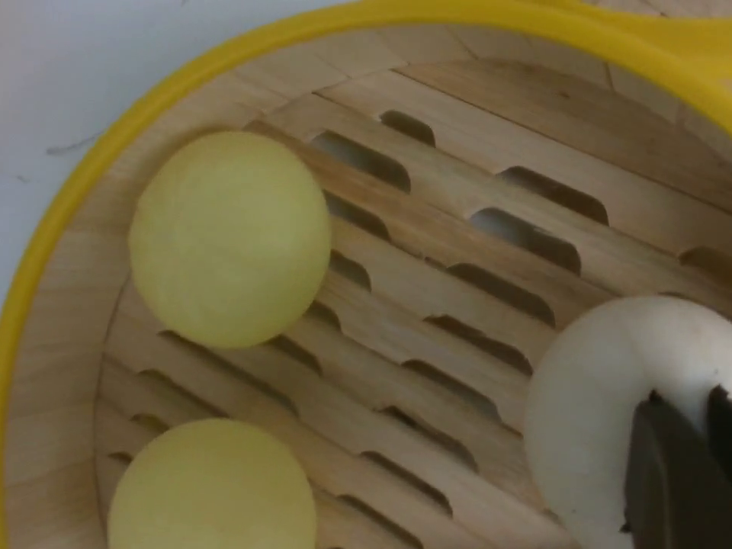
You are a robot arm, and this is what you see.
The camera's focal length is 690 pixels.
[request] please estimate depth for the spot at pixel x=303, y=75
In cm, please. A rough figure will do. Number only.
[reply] 19
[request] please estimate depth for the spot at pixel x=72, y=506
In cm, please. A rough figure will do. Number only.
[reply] 21
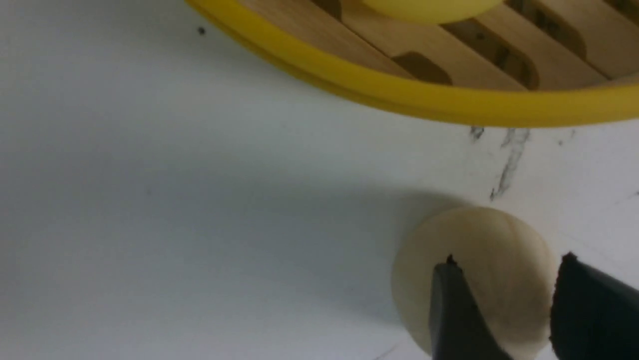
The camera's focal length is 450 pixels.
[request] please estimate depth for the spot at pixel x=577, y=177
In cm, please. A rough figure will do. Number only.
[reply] 15
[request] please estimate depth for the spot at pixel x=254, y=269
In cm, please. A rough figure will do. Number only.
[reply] 17
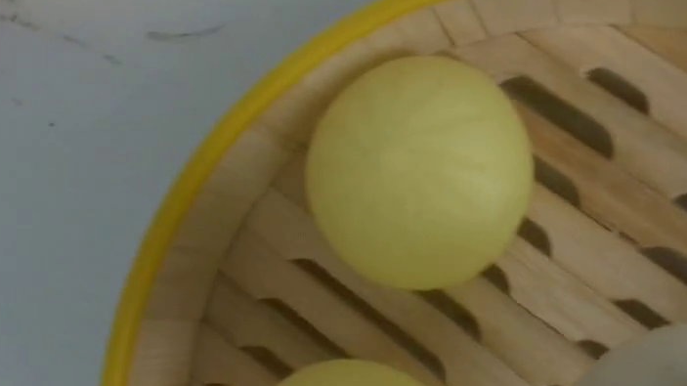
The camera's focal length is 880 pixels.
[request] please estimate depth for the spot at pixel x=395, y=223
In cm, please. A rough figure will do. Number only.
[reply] 20
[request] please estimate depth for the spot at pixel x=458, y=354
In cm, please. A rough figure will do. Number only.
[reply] 22
